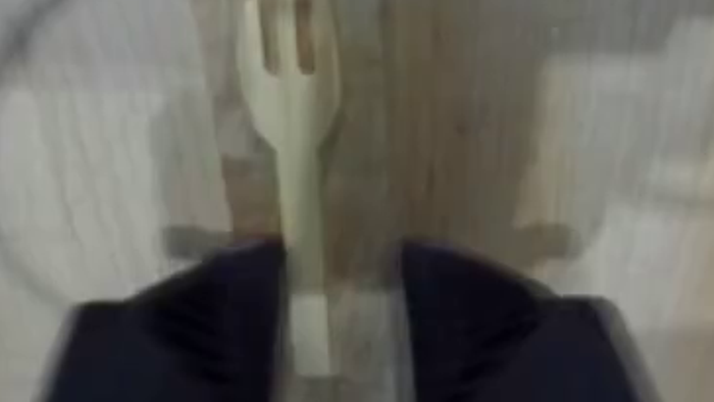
* **the spot at pixel column 201, row 144 z distance from camera:** 0.19 metres
* **farther target (the spot at pixel column 61, row 322, the spot at pixel column 336, row 99):** the spot at pixel column 61, row 322
* **est. distance the wooden fork near column 295, row 126 to the spot at pixel column 352, row 261:** 0.05 metres
* **line length the spot at pixel column 201, row 144 to the spot at pixel column 18, row 163:** 0.05 metres
* **the wooden fork near column 295, row 126 camera depth:** 0.18 metres
